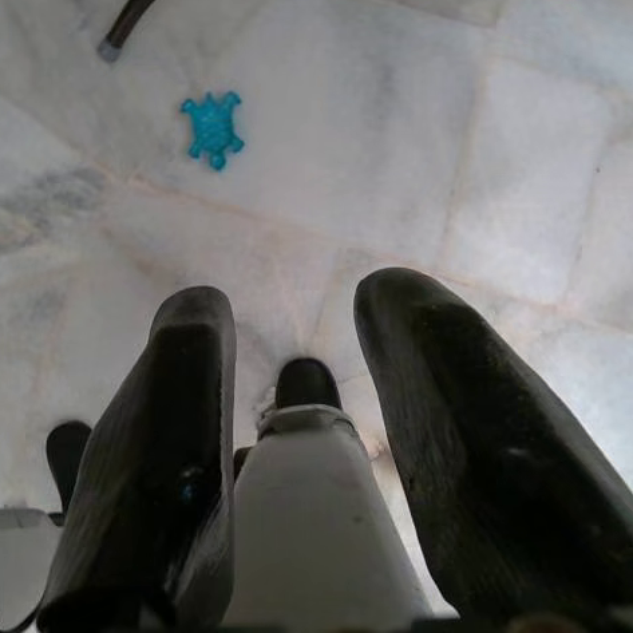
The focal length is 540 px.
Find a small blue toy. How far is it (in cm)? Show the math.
Pixel: (210, 117)
Opposite edges: (209, 92), (216, 168)
Size in the image = √((216 - 209)² + (168 - 92)²) = 76 px
Physical size ≈ 9.2 cm
Distance = focal length · physical size / size in the image = 540 · 9.2 / 76 = 65.4 cm
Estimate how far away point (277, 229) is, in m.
0.629
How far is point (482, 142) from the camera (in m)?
0.611
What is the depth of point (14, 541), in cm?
36.4
